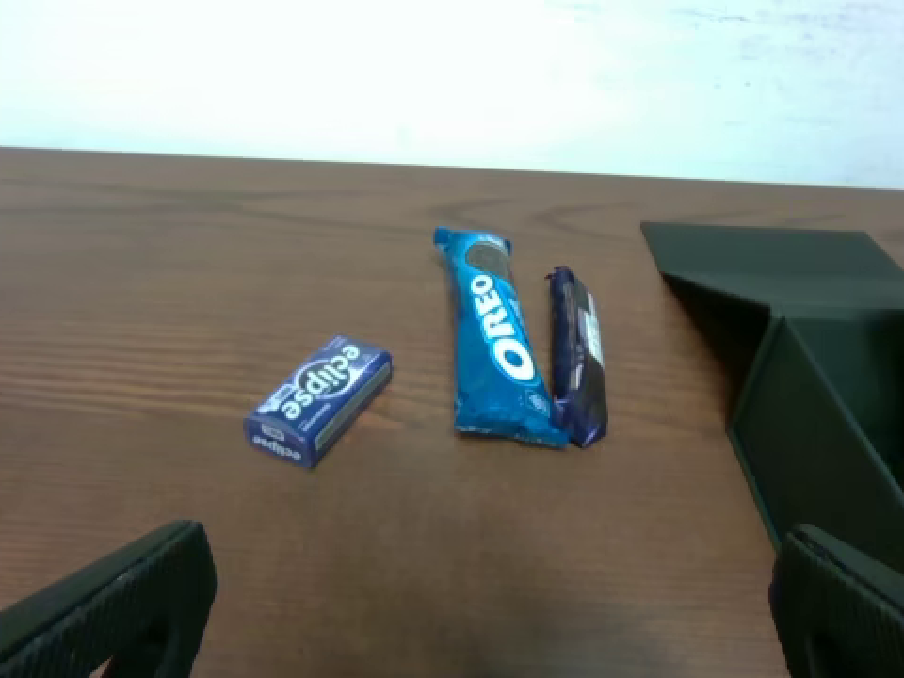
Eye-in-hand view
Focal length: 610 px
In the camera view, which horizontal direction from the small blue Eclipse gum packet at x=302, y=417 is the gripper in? right
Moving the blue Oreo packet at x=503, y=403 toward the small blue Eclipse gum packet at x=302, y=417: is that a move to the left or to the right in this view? left
